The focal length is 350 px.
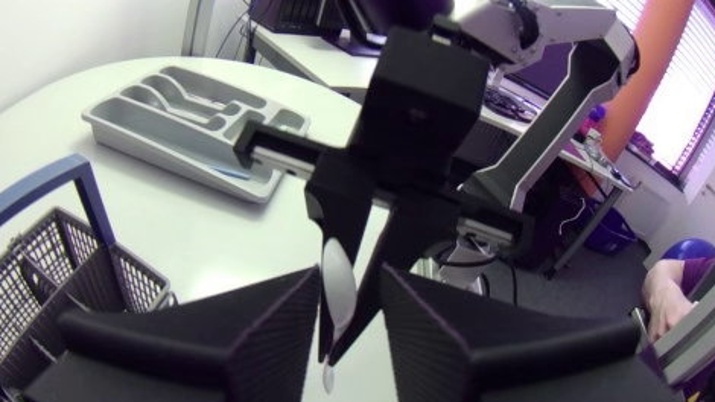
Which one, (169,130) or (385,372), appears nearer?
(385,372)

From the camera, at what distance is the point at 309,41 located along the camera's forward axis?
4.214 feet

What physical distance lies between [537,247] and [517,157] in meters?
1.590

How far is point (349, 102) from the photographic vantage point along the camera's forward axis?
90.3cm

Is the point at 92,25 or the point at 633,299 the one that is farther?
the point at 633,299

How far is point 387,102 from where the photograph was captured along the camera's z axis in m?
0.131

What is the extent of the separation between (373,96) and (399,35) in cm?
2.6

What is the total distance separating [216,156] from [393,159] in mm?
447

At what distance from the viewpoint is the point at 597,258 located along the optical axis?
224.2 cm

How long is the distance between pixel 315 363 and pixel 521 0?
1.236 ft

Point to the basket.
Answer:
[15, 288]

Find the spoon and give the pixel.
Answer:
(333,311)

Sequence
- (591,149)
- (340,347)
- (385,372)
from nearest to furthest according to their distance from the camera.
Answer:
(340,347)
(385,372)
(591,149)

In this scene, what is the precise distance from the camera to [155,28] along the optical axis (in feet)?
2.982

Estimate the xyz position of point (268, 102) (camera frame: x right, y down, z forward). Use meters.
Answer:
(-0.179, -0.197, 0.659)

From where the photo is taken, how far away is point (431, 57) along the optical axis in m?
0.120

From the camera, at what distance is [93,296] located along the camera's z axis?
8.81 inches

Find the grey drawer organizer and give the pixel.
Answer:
(128, 131)

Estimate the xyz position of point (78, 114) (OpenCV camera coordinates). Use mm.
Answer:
(-543, -161, 493)

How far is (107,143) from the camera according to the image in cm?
46.0
